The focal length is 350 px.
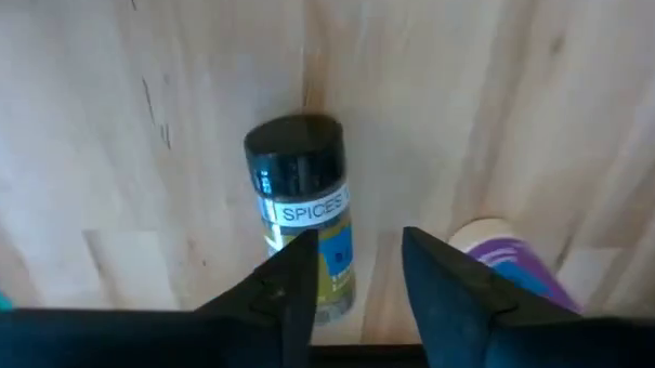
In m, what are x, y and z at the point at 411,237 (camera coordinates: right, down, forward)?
(0.023, 0.015, 0.096)

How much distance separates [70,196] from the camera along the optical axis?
0.642ft

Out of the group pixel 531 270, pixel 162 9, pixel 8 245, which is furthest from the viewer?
pixel 8 245

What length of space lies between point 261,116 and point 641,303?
30.7 centimetres

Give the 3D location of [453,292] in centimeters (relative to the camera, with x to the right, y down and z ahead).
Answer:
(2.6, 2.2, 7.1)

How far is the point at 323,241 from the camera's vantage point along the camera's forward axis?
162 mm

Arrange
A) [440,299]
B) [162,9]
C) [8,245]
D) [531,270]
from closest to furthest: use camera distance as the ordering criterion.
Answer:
[440,299] < [162,9] < [531,270] < [8,245]

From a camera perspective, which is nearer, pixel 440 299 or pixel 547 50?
pixel 440 299

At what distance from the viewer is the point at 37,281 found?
226 mm

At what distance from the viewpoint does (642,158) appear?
0.652ft

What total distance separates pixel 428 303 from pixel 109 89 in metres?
0.171

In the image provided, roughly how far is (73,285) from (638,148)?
355 mm

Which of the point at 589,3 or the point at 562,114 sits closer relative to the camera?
the point at 589,3

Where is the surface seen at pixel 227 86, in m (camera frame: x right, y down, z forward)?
(-0.048, -0.047, 0.169)

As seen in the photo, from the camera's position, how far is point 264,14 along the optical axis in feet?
0.506

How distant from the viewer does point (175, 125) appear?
178mm

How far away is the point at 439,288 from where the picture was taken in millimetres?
78

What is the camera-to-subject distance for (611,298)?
25.7 centimetres

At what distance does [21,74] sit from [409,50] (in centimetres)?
18.3

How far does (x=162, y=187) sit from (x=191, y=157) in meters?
0.027

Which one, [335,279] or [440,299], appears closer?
[440,299]

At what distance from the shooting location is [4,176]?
0.188 meters

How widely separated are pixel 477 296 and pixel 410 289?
35mm
